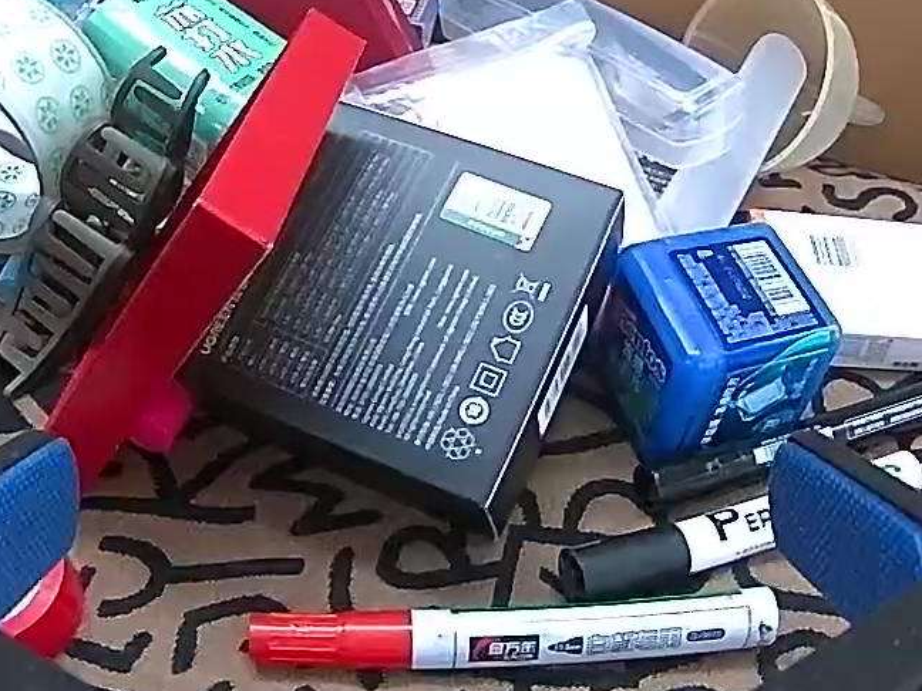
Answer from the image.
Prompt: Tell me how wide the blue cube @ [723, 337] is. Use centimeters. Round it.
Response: 8 cm.

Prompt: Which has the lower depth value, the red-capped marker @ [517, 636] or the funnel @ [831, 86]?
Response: The red-capped marker.

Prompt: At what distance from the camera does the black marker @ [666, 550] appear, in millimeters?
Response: 276 mm.

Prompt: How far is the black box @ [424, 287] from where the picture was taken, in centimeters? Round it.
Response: 29 cm.

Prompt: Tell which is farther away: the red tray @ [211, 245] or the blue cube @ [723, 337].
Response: The blue cube.

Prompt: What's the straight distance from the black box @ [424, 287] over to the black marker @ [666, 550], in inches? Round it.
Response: 4 in.

